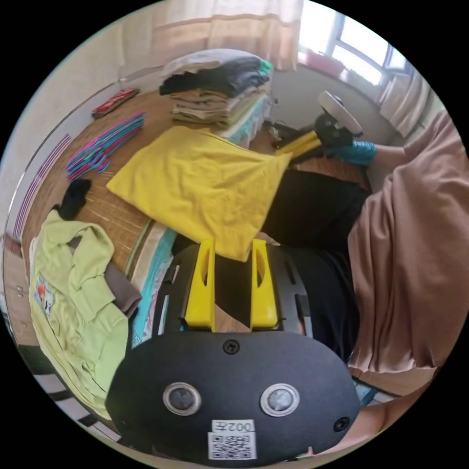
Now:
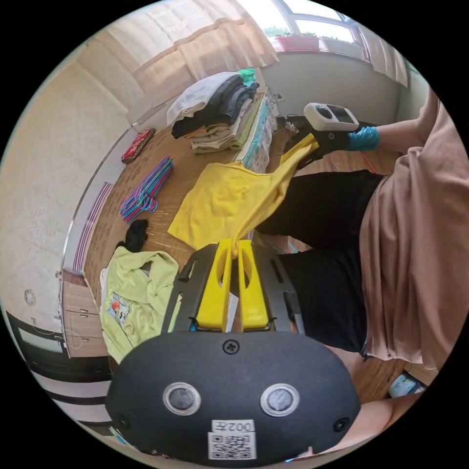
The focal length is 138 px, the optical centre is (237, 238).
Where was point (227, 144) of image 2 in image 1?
[215, 118]
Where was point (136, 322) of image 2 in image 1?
[61, 319]
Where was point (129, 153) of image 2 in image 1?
[102, 107]
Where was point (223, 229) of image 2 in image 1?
[187, 209]
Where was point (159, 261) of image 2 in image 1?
[89, 237]
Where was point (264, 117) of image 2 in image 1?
[258, 111]
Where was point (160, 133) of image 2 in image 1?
[144, 95]
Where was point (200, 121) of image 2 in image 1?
[200, 81]
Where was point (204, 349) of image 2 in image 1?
on the gripper
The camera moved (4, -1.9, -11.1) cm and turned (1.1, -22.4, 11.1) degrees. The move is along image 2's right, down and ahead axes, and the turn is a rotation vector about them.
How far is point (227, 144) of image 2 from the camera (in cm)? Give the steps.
Same point in image 1: (215, 118)
Lens distortion: too large to triangulate
Estimated depth ~ 56.3 cm
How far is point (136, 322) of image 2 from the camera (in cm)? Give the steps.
Same point in image 1: (61, 319)
Lens distortion: too large to triangulate
Estimated depth ~ 40.2 cm
